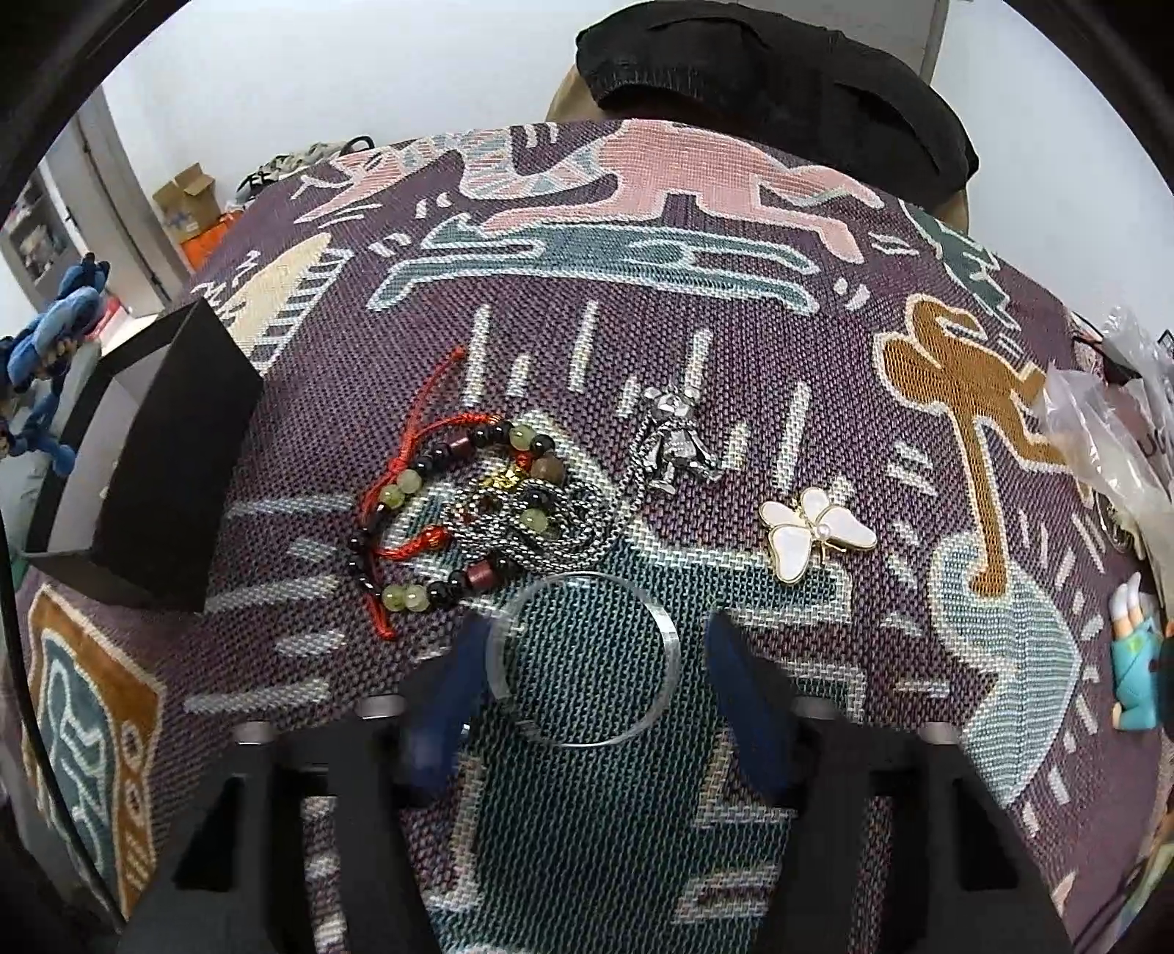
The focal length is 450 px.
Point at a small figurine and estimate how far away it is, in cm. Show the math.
Pixel: (670, 448)
Edge pixels: (639, 447), (698, 431)
Size in pixels = √((698 − 639)² + (447 − 431)²) = 61 px
Real size ≈ 2.1 cm
Depth = focal length × real size / size in pixels = 450 × 2.1 / 61 = 15.5 cm
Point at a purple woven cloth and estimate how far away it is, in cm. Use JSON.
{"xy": [862, 352], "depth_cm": 17.4}
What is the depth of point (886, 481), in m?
0.145
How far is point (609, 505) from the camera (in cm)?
14.1
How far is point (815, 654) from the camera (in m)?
0.119
